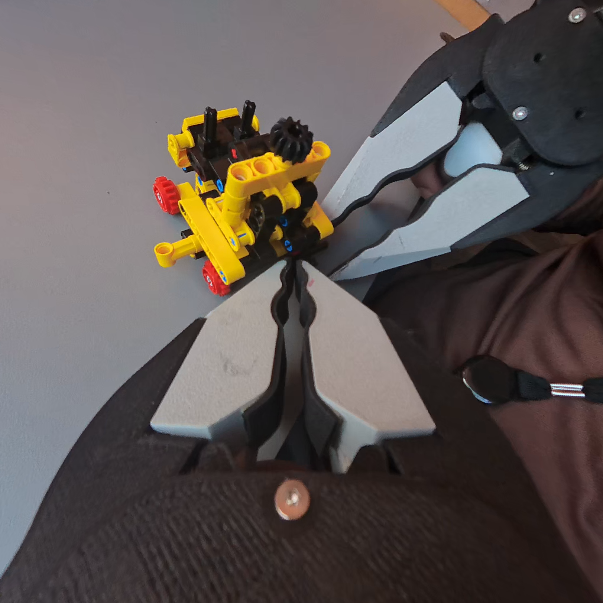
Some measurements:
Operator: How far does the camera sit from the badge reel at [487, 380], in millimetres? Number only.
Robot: 198
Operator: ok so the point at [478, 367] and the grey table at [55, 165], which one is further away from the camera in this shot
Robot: point at [478, 367]
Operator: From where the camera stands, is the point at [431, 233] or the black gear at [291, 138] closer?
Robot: black gear at [291, 138]
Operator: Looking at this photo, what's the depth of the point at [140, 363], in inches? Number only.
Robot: 4.9
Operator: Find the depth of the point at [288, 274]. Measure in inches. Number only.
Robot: 4.8
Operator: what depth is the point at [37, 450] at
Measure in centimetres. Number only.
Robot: 10.4
